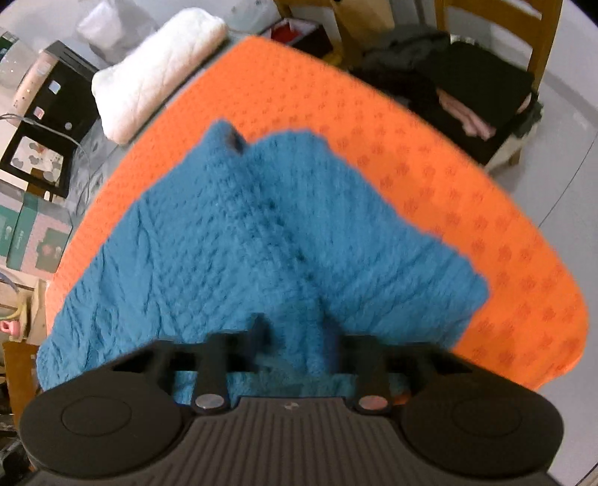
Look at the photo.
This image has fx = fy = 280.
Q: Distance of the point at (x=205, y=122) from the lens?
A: 13.7 in
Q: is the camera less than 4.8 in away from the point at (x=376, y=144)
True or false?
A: False
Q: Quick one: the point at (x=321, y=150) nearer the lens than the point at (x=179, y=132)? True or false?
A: True
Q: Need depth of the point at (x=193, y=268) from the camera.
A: 7.2 in
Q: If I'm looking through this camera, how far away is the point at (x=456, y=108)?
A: 16.7 in
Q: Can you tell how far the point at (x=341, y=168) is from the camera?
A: 6.9 in
